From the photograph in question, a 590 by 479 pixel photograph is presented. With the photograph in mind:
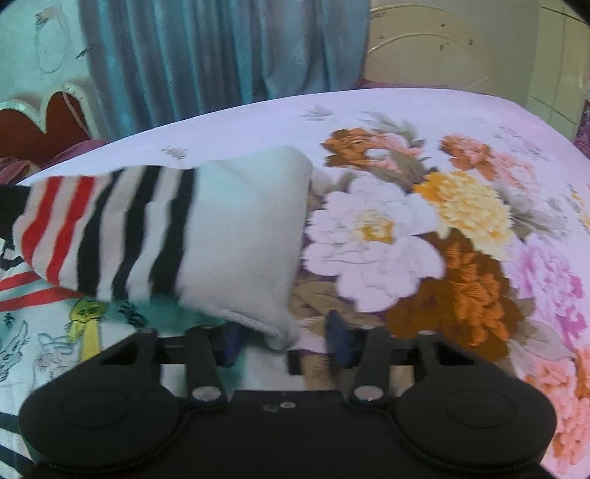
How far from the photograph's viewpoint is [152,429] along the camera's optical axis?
41 mm

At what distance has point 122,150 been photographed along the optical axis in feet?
1.224

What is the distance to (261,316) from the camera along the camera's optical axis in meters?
0.127

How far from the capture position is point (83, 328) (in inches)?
6.20

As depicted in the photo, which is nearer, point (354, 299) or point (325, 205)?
point (354, 299)

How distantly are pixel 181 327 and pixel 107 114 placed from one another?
154.3 cm

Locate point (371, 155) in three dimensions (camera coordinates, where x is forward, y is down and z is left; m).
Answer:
(0.292, -0.110, -0.092)

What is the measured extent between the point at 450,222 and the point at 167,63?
1.409m

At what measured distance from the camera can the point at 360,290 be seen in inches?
6.98

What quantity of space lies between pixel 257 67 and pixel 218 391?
4.514 ft

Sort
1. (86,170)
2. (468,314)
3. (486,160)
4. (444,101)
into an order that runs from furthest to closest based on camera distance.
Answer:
(444,101), (86,170), (486,160), (468,314)

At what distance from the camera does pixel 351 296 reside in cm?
17.5

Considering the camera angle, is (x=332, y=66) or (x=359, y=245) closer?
(x=359, y=245)

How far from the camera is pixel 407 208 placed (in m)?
0.228

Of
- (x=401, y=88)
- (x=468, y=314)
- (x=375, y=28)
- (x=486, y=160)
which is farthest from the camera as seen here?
(x=375, y=28)

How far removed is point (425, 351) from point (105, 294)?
0.177m

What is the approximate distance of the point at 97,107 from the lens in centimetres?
106.5

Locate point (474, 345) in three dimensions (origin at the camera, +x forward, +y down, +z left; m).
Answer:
(0.140, 0.060, -0.117)

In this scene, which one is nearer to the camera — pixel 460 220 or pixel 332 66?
pixel 460 220

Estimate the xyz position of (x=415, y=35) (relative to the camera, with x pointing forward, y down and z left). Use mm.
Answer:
(1092, -1242, -713)

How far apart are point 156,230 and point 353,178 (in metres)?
0.191

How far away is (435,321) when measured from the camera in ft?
0.512

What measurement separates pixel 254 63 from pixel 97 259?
1278 millimetres
